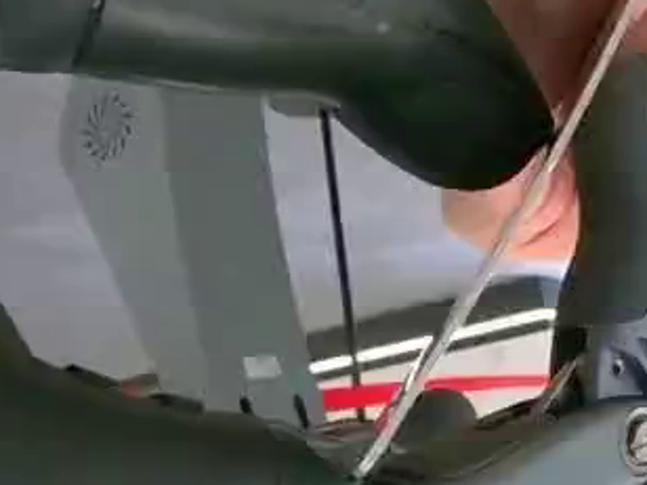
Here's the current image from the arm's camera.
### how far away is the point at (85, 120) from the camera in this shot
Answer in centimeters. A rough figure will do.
The depth is 139 centimeters.

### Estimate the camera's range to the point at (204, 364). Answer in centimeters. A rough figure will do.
Close to 120 centimeters.

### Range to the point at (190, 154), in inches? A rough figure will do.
51 inches, roughly.

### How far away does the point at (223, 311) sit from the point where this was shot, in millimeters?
Its depth is about 1250 millimeters.

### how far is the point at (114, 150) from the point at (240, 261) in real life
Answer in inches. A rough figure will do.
Roughly 9 inches in a straight line.

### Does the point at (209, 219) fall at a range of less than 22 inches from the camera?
No

